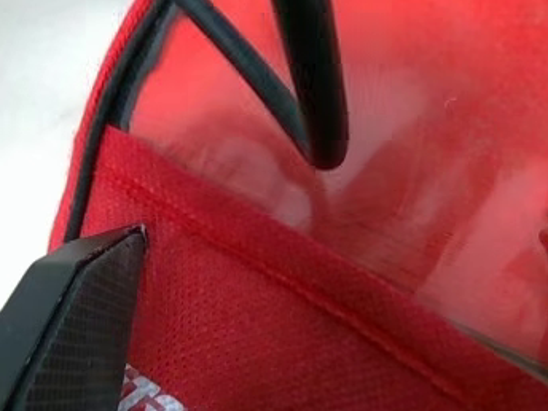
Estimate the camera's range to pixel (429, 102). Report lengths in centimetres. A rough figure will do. 11 centimetres.
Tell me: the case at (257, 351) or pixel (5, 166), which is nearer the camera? The case at (257, 351).
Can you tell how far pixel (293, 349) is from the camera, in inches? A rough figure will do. 4 inches.
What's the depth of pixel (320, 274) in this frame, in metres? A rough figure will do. 0.10 metres.
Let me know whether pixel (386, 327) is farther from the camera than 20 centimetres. No.
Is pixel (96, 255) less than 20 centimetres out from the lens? Yes.
